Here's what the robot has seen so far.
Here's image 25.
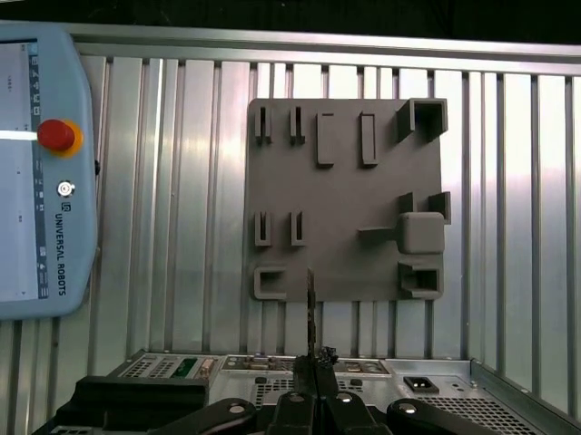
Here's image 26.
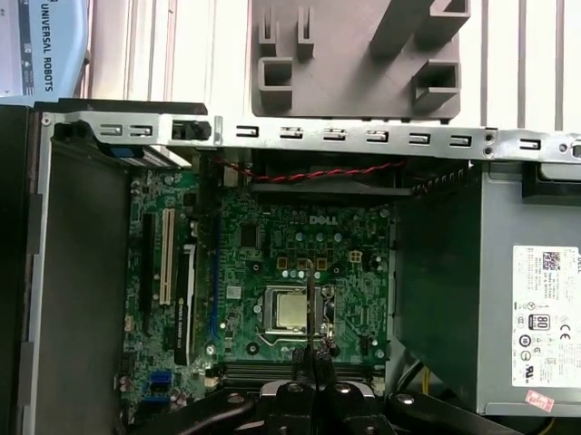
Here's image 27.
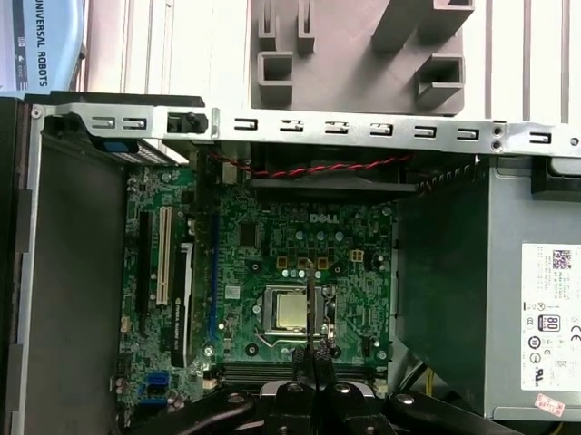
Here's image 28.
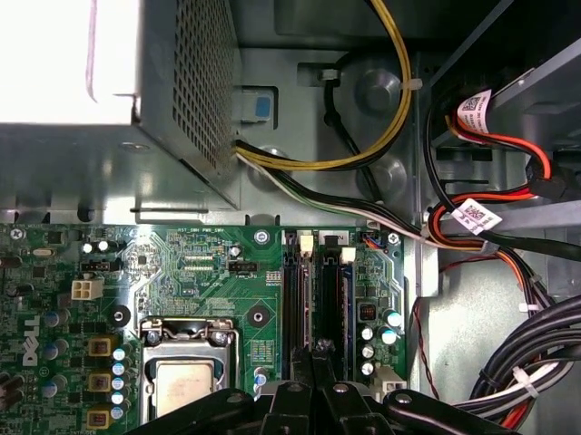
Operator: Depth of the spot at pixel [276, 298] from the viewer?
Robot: 8 inches.
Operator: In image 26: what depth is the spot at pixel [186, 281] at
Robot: 10 inches.
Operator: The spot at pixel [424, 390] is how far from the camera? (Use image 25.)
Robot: 13 inches.
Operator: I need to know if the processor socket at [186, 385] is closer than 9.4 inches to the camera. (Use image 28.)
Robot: Yes.
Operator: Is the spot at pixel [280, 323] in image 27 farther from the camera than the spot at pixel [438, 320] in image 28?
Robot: Yes.
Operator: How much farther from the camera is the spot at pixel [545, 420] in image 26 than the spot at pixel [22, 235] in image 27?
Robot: 4 inches.
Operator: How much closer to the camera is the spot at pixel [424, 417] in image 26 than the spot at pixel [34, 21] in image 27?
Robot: 8 inches.
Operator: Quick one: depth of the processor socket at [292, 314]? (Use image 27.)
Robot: 13 inches.
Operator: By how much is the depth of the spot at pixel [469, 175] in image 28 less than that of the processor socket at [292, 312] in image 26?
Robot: 5 inches.
